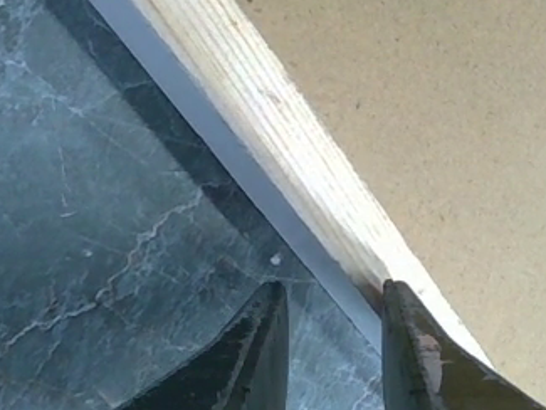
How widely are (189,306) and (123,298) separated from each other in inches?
0.55

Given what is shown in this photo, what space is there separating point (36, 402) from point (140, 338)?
0.072 feet

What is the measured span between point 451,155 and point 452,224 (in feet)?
0.055

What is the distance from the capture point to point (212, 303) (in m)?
0.153

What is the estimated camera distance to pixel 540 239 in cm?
18.7

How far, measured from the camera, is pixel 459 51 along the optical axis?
6.45 inches

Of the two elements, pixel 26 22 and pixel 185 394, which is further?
pixel 26 22

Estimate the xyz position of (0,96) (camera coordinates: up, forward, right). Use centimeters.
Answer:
(1.8, 12.7, -4.6)

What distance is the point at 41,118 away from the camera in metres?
0.131

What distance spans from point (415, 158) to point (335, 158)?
0.033 metres

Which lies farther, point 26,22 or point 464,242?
point 464,242

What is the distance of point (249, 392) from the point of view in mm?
90

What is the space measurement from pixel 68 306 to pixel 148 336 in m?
0.018

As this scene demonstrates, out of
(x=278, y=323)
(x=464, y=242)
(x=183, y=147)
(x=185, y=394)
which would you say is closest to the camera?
(x=185, y=394)

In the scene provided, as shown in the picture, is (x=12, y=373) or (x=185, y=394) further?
(x=12, y=373)

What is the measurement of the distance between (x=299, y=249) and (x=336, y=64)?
3.9 centimetres

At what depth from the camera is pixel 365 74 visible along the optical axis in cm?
15.3

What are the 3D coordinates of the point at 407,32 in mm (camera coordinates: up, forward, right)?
(37, 156, 29)

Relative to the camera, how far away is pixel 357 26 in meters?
0.150

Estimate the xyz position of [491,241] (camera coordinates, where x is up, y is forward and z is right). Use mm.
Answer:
(-9, 178, 55)

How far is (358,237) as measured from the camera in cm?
14.3

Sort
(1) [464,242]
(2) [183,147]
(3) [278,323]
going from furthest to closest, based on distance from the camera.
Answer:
(1) [464,242] > (2) [183,147] > (3) [278,323]

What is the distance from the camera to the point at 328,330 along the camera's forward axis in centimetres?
16.9
